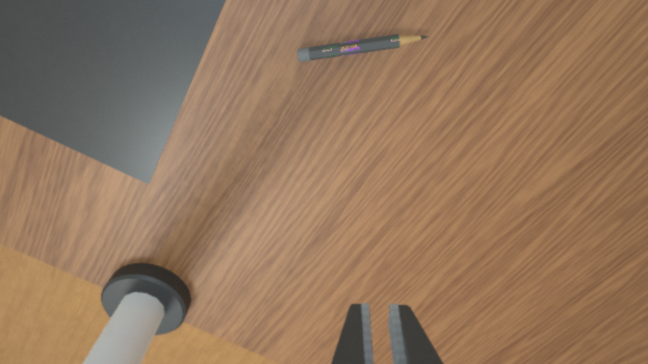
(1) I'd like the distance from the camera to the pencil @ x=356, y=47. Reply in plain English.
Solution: It's roughly 30.5 centimeters from the lens.
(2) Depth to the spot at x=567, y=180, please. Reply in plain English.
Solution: 36.5 centimeters, roughly.
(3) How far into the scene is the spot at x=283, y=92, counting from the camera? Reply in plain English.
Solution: Roughly 33.4 centimeters from the viewpoint.
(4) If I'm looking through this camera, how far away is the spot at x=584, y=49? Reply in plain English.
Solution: 31.0 centimeters.
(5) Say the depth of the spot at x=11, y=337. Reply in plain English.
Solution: 186.5 centimeters.
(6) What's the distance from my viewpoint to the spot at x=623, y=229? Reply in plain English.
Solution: About 38.9 centimeters from the camera.
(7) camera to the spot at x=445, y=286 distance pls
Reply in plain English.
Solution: That's 43.2 centimeters.
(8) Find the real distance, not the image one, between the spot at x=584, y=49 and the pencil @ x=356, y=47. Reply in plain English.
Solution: Roughly 17.6 centimeters.
